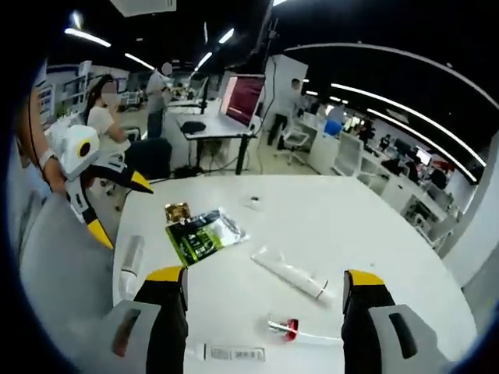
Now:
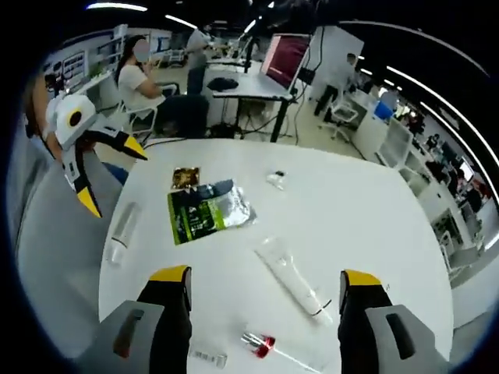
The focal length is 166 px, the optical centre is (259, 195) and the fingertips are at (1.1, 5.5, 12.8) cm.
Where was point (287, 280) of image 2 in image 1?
[286, 275]
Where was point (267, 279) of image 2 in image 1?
[269, 277]
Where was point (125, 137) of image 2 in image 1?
[131, 173]
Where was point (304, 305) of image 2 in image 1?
[306, 290]
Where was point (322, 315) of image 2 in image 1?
[325, 295]
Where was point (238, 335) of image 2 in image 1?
[265, 326]
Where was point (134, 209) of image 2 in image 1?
[140, 241]
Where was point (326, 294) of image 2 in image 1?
[322, 277]
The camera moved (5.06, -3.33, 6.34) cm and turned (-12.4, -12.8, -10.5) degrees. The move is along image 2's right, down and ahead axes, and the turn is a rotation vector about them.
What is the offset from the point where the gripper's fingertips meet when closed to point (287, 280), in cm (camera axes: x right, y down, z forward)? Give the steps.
In image 1: (286, 275)
Lens distortion: small
Corrected for the turn = (286, 275) rotated by (12.4, 12.8, 10.5) degrees = (310, 244)
Shift in y = 244 - 280 = -36 px
Pixels from centre = 244 - 195 = 49 px
Depth = (focal length * move down - pixels from centre * move ahead) / shift = (166 * (-3.33) - 49 * 6.34) / (-36) = (-552.78 - 310.66) / (-36) = -863.44 / (-36) = 24.0 cm
Right of the camera: about 4.5 cm
Down from the camera: about 13.8 cm
From the fingertips = (right, down, depth) - fingertips = (4.5, 13.8, 24.0) - (1.1, 5.5, 12.8) = (3.4, 8.3, 11.2) cm
Between the fingers? no
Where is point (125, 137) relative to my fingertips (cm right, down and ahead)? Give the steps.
In image 1: (131, 173)
Lens distortion: too large to triangulate
Depth: about 17.3 cm
Right of the camera: about -19.8 cm
Down from the camera: about -8.6 cm
From the fingertips = (right, down, depth) - fingertips = (-19.8, -8.6, 17.3) - (1.1, 5.5, 12.8) = (-20.9, -14.1, 4.5) cm
Between the fingers? no
